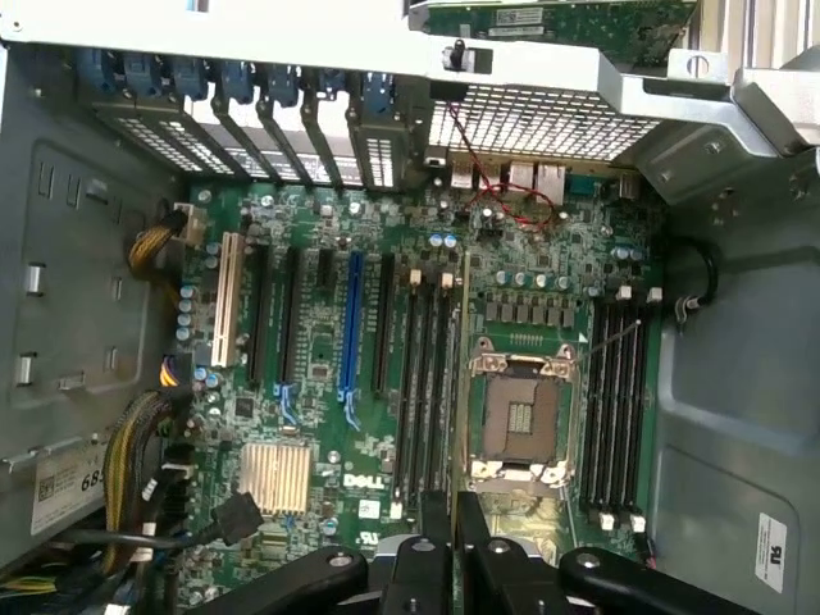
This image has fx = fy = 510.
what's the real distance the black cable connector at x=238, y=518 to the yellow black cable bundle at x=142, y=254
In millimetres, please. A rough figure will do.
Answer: 154 mm.
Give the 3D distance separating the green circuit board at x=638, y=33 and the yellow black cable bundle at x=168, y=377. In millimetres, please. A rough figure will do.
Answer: 345 mm.
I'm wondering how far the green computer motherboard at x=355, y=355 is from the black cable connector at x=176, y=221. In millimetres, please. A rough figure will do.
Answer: 135 mm.
